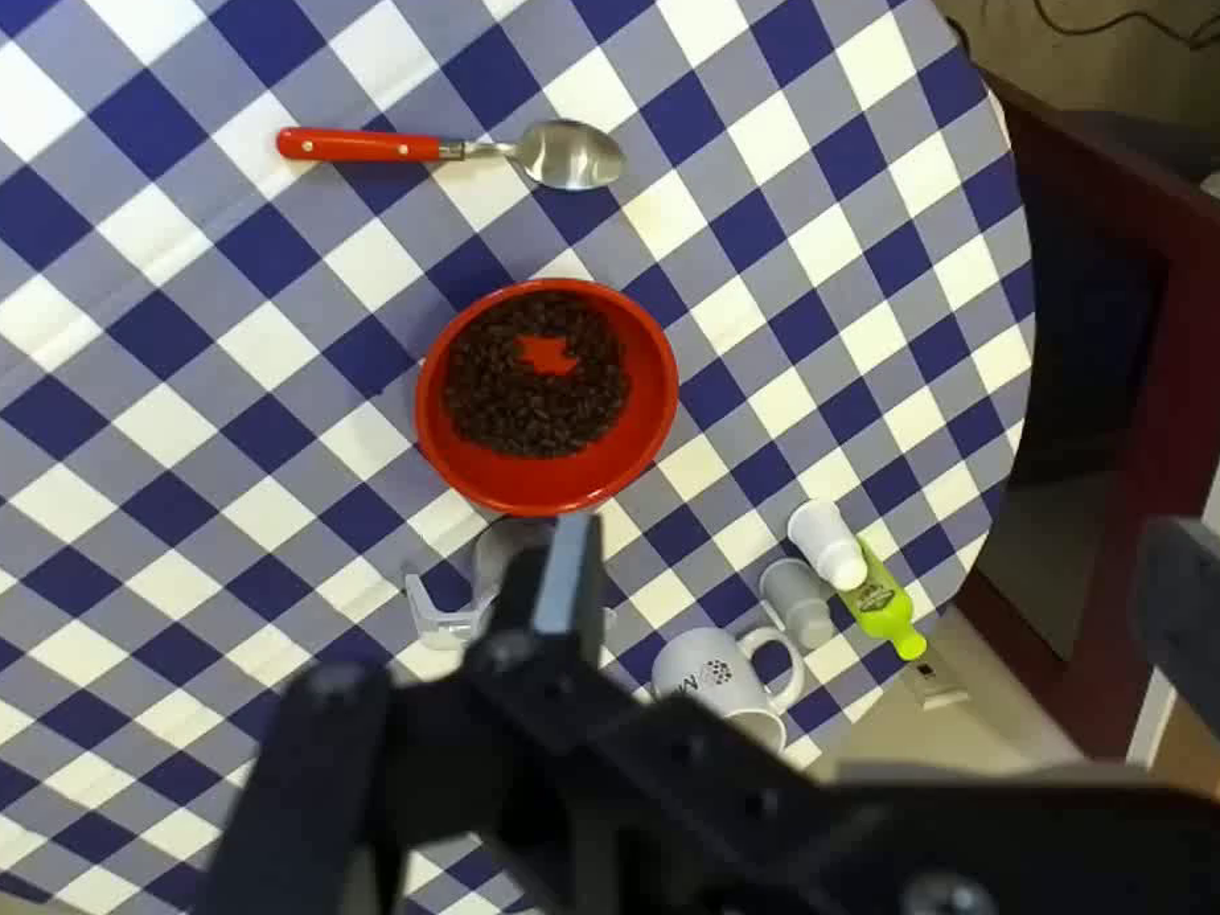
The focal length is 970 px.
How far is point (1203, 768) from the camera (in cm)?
92.9
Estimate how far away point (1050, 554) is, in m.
1.430
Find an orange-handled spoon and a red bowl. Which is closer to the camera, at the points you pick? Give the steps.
Orange-handled spoon: pixel (456, 150), depth ~ 55.4 cm
Red bowl: pixel (616, 456), depth ~ 66.1 cm
Comparison: 55.4 < 66.1
Answer: orange-handled spoon
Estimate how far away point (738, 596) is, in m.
0.782
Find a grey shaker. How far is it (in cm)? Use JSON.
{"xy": [799, 599], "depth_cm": 74.6}
